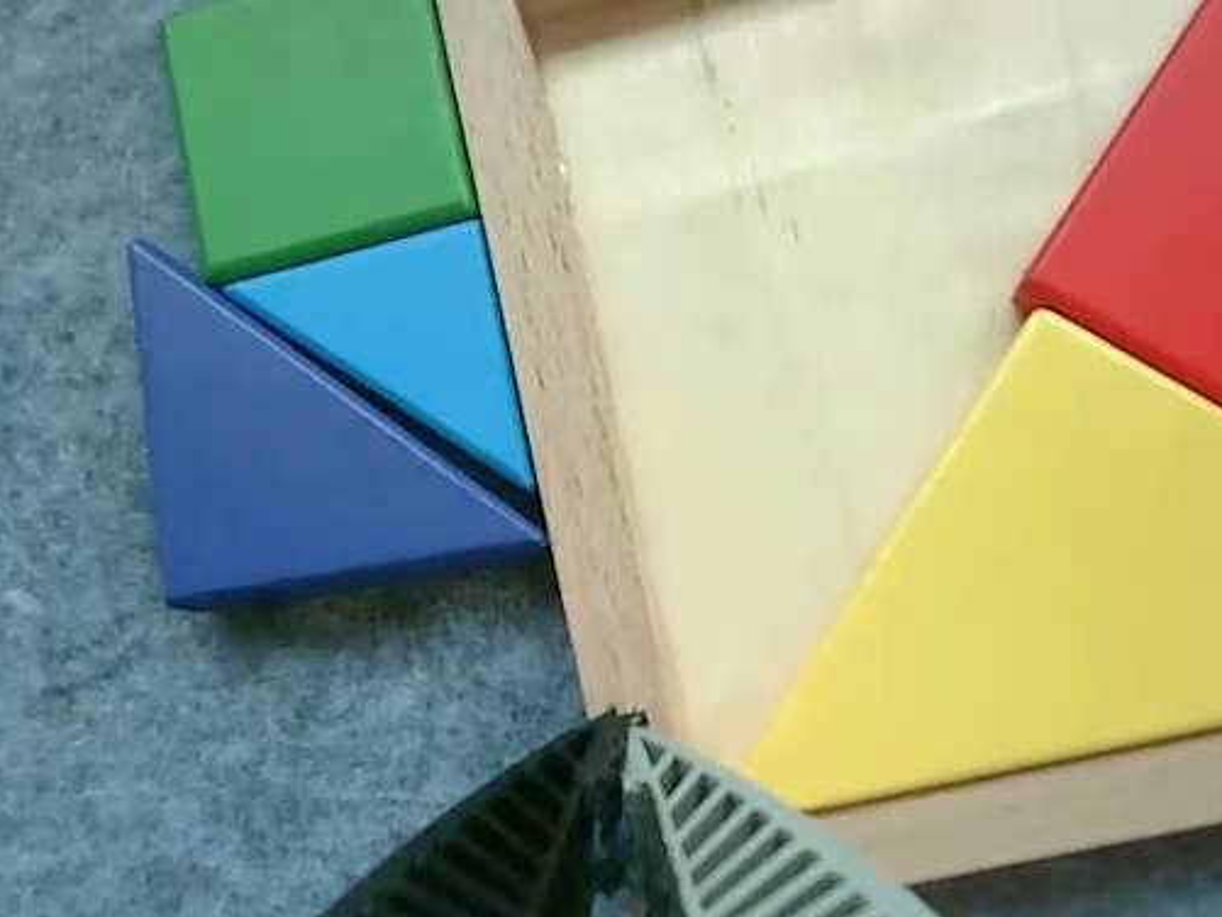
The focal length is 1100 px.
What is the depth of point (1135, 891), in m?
0.125
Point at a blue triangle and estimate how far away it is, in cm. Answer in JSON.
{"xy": [293, 488], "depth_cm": 13.0}
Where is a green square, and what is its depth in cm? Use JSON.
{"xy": [320, 132], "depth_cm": 13.3}
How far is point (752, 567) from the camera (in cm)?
12.9
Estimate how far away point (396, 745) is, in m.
0.137
